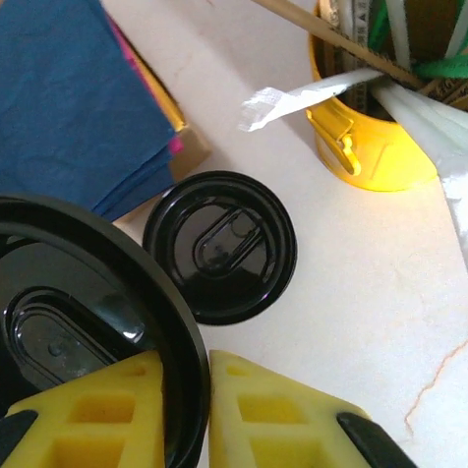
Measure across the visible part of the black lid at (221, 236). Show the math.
Actual size: about 8.5 cm
Edge pixels: (181, 182), (270, 304)
Size in pixels = sqrt((270 - 181)^2 + (304 - 182)^2) = 151 px
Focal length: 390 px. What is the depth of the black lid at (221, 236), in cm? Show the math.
Distance = focal length * actual size / size in pixels = 390 * 8.5 / 151 = 22.0 cm
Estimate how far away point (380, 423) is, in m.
0.238
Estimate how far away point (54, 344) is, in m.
0.109
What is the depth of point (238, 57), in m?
0.308
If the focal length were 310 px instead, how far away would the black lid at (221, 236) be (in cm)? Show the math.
Distance = focal length * actual size / size in pixels = 310 * 8.5 / 151 = 17.5 cm
